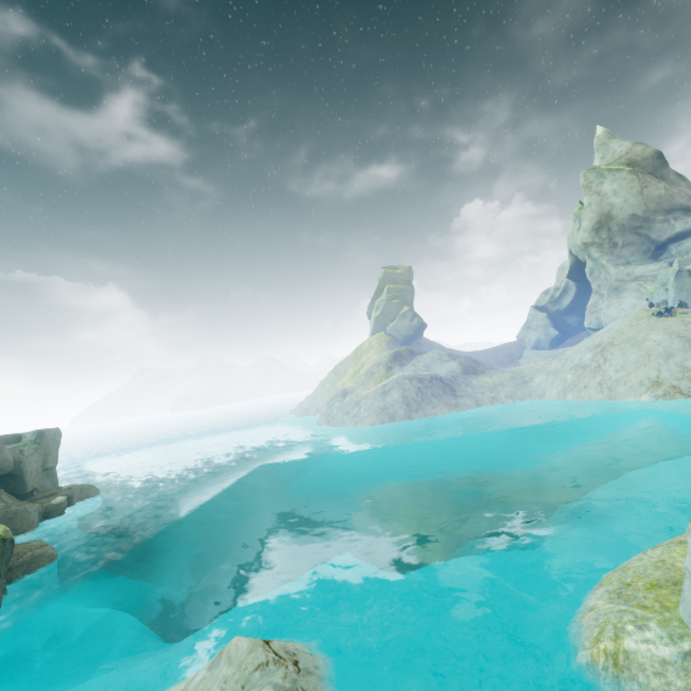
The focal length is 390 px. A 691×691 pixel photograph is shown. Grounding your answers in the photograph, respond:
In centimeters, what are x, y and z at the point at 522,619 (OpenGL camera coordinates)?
(388, -600, -842)

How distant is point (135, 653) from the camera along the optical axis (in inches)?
451

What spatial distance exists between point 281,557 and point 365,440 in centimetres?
1274

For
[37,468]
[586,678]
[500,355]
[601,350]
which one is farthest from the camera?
[500,355]

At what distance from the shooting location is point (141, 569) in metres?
29.8

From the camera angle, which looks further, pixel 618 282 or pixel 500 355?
pixel 500 355

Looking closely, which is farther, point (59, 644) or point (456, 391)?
point (456, 391)

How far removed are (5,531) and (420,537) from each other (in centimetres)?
2285

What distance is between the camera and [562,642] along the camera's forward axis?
291 inches

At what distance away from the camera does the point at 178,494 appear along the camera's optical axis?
60.3 meters

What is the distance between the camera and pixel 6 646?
12.6 meters

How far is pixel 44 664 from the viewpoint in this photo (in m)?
11.3

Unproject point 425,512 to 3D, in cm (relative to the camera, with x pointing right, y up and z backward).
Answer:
(596, -1245, -2879)

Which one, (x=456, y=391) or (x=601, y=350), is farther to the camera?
(x=456, y=391)

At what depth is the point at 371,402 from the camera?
145 feet

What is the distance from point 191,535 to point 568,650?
34.2m

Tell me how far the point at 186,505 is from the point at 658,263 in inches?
2254

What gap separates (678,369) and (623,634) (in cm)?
3090

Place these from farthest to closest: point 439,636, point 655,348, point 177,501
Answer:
1. point 177,501
2. point 655,348
3. point 439,636

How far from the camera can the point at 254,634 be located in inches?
384

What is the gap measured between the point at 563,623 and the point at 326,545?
24113 mm

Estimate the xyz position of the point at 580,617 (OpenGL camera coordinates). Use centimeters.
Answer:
(470, -543, -765)

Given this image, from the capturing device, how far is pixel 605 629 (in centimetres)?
690
